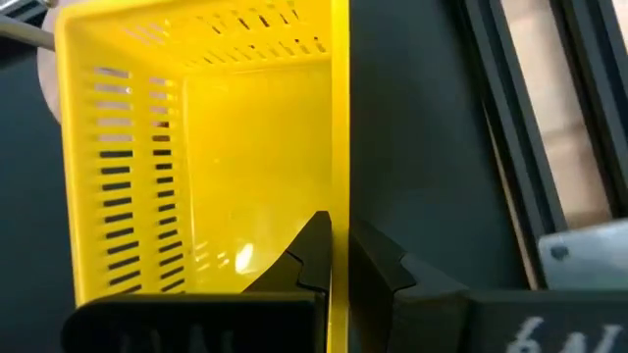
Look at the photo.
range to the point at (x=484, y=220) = 22.6 cm
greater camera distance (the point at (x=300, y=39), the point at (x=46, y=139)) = the point at (x=46, y=139)
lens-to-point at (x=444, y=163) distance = 22.5 cm
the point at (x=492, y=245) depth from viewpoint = 22.6 cm
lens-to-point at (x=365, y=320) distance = 7.9 cm
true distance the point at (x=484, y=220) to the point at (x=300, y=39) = 17.5 cm
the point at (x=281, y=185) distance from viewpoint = 20.5 cm
